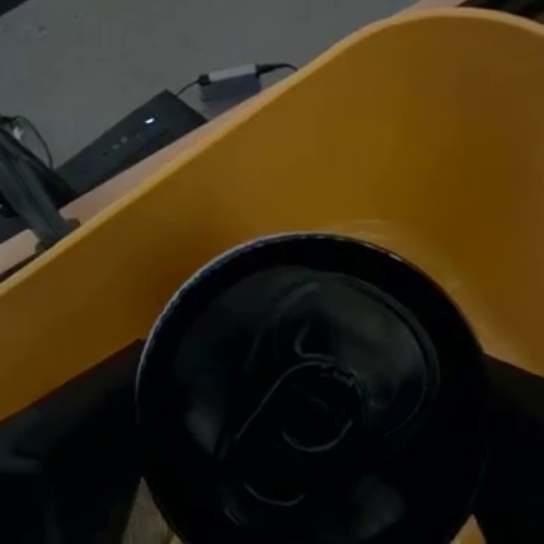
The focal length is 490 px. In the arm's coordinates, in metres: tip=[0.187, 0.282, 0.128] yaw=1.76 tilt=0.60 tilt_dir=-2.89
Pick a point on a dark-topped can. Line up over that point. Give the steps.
Dark-topped can: pixel (312, 396)
Where the gripper would land: (285, 361)
Offset right in the image ≈ 0.003 m
Offset up in the image ≈ -0.008 m
Image right, in the arm's axes = (cos(yaw), sin(yaw)) = (cos(1.76), sin(1.76)) = (-0.188, 0.982)
Image up, in the arm's axes = (-sin(yaw), cos(yaw)) = (-0.982, -0.188)
Move = offset right × image right + offset up × image up = 0.003 × (-0.188, 0.982) + (-0.008) × (-0.982, -0.188) = (0.007, 0.004) m
Target = tip + move = (0.187, 0.282) + (0.007, 0.004) = (0.194, 0.286) m
Distance to move = √(0.007² + 0.004²) = 0.008 m
Lined up before moving (within 0.02 m)? 0.008 < 0.02, so yes
